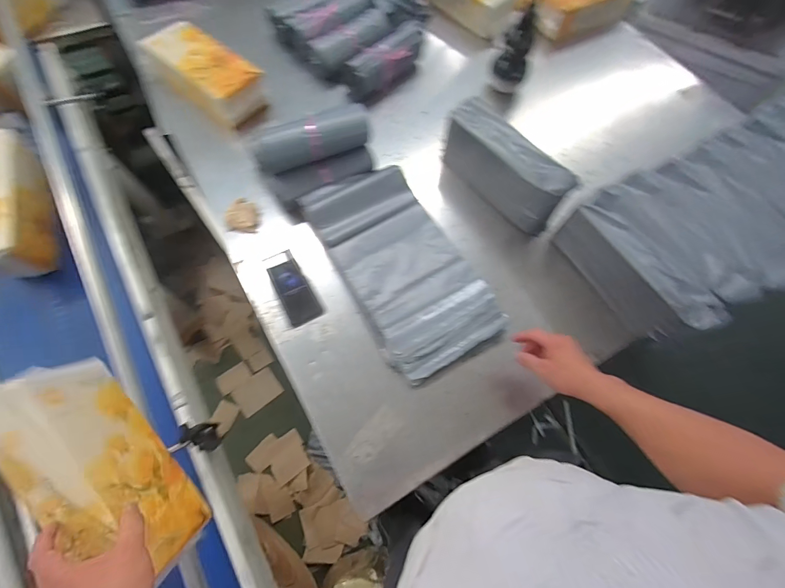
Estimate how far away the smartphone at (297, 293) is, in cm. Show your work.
Edges: (276, 255), (309, 322)
Actual size across the view ≈ 15.3 cm
Apparent size = √((309 - 276)² + (322 - 255)²) = 75 px
Focal length ≈ 370 px
Distance = focal length · actual size / apparent size = 370 · 15.3 / 75 = 75.5 cm
